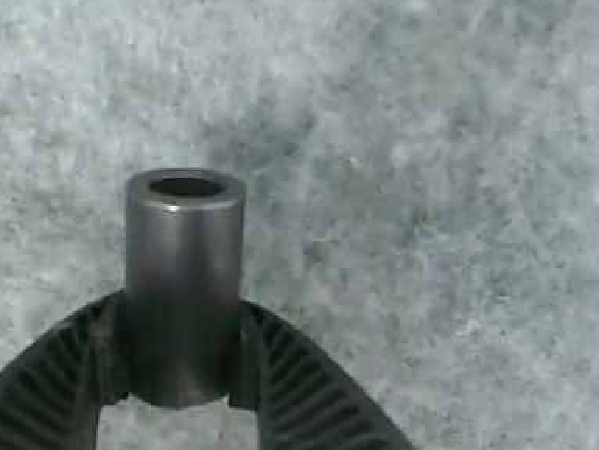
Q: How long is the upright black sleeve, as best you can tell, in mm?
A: 40 millimetres.
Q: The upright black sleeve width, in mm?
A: 19 millimetres.
